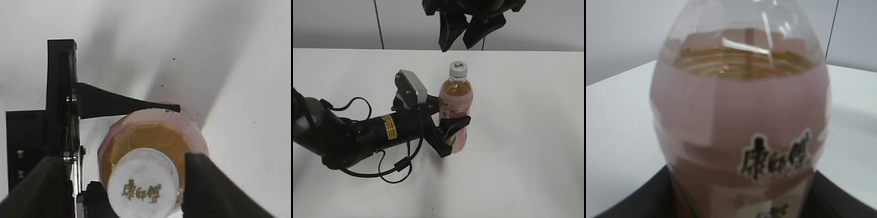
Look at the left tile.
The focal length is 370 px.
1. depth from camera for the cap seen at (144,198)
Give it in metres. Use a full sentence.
The cap seen at (144,198) appears at a camera distance of 0.15 metres.
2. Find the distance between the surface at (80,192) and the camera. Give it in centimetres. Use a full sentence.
The camera is separated from the surface at (80,192) by 25 centimetres.
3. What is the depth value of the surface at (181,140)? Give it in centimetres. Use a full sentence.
From the lens, the surface at (181,140) is about 19 centimetres away.
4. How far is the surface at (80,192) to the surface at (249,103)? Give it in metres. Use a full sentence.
The Euclidean distance from the surface at (80,192) to the surface at (249,103) measures 0.19 metres.
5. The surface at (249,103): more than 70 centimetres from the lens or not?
No.
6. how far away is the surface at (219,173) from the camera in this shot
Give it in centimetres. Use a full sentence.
The z-distance from the camera to the surface at (219,173) is 10 centimetres.
